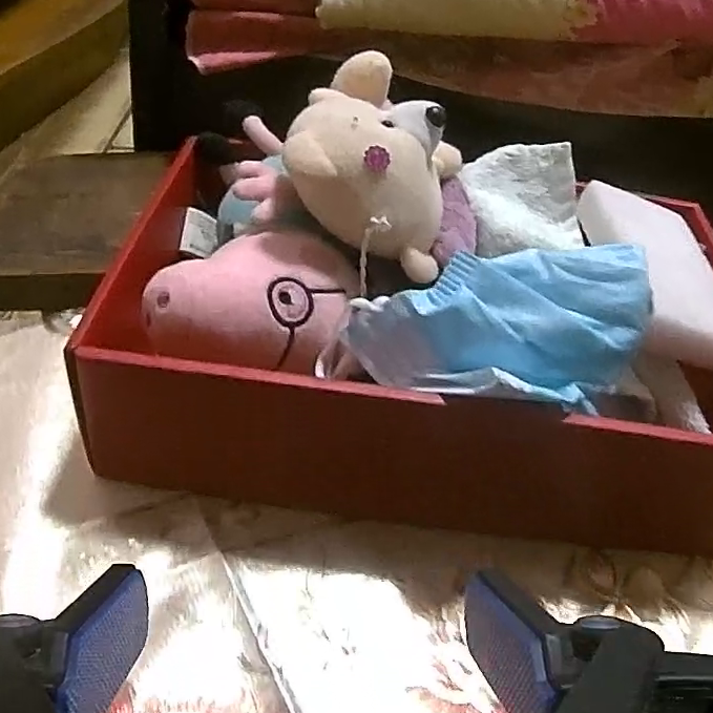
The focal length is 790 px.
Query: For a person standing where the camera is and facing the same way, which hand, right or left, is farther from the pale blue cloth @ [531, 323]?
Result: left
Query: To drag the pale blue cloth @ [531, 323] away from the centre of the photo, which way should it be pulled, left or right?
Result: right
